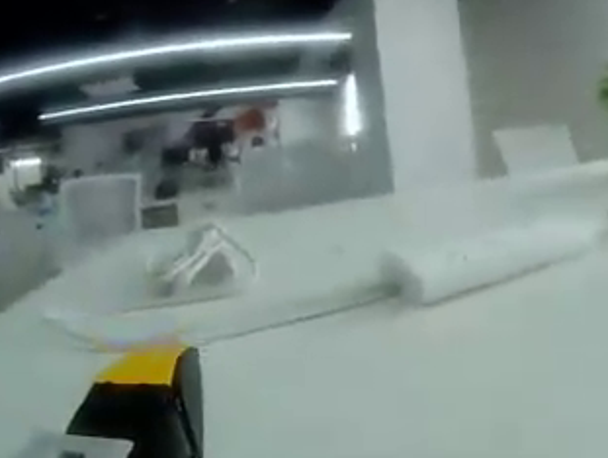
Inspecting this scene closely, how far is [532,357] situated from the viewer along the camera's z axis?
0.188 meters

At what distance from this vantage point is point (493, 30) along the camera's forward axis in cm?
326.6

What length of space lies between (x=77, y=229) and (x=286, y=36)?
328.4 centimetres

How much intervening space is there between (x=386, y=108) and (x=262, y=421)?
3.368 metres

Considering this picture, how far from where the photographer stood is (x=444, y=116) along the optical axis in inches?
131.67

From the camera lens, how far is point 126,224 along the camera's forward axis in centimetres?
187.7

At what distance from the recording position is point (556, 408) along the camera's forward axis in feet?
0.469

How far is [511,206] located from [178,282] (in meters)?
0.481

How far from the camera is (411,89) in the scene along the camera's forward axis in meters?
3.277

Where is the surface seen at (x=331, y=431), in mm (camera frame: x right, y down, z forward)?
(7, 92, 172)

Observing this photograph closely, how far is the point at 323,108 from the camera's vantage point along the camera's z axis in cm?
456.9

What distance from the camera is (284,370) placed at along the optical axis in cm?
23.6

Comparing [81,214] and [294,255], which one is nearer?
[294,255]

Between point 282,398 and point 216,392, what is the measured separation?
0.041 meters

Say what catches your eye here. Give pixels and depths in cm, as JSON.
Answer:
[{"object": "desk", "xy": [419, 451], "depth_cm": 14.7}]

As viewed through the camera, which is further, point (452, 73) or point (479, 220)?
point (452, 73)

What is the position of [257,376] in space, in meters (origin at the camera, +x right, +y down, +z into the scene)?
(-0.031, 0.086, 0.232)
